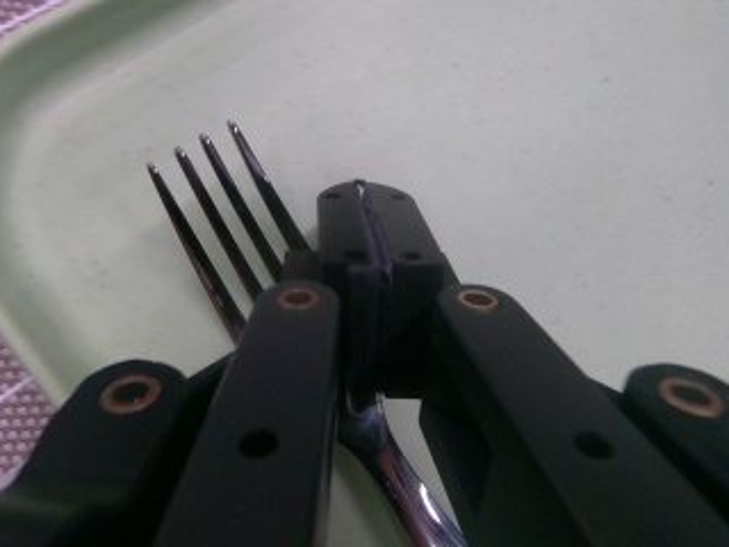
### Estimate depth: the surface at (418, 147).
Approx. 11.6 cm

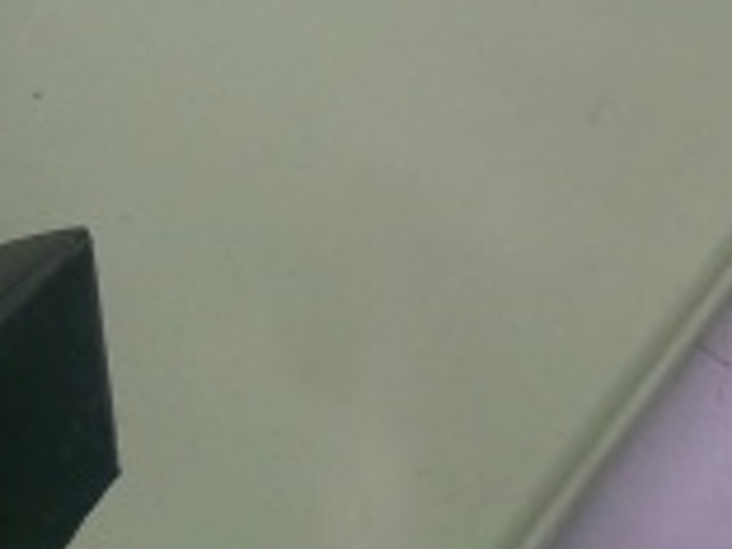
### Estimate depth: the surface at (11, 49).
Approx. 25.8 cm

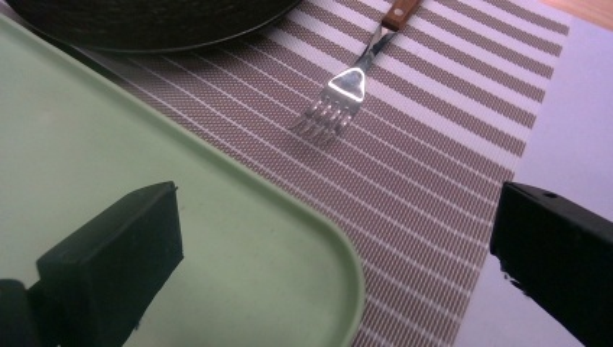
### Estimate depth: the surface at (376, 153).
Approx. 17.1 cm

